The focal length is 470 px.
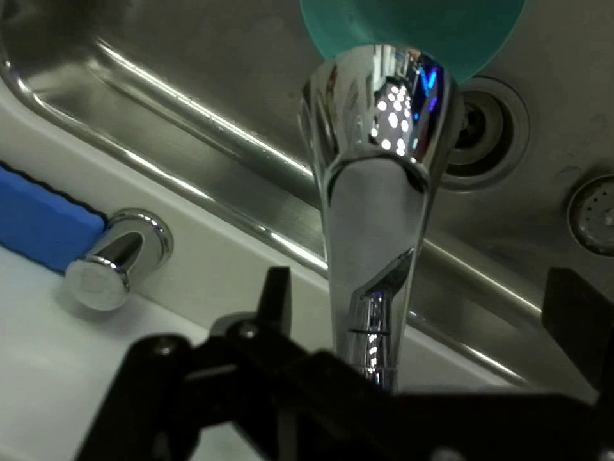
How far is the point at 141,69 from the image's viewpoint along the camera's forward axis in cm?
45.0

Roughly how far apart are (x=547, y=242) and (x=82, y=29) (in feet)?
1.628

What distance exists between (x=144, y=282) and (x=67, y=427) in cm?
12.6

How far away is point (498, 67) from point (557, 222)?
0.176 metres

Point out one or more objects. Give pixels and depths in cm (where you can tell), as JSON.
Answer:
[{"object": "chrome knob", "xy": [119, 258], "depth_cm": 33.4}, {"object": "sink", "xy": [196, 137], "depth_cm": 43.6}, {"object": "faucet", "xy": [378, 212]}]

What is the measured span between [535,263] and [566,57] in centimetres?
21.3

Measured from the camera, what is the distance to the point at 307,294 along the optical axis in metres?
0.382

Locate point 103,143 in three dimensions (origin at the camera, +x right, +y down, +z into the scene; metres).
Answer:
(-0.154, -0.066, 0.365)

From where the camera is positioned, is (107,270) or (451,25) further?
(451,25)

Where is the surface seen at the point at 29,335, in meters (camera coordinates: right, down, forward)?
(-0.188, 0.071, 0.327)

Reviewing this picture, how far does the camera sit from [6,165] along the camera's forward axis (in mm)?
360

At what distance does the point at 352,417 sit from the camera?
80mm

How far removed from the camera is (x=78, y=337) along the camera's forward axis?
1.131 feet

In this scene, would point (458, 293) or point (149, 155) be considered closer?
point (149, 155)

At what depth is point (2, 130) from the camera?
1.144 ft

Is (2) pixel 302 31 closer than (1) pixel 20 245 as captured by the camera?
No

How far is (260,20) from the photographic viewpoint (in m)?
0.435

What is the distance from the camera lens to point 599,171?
0.455 m
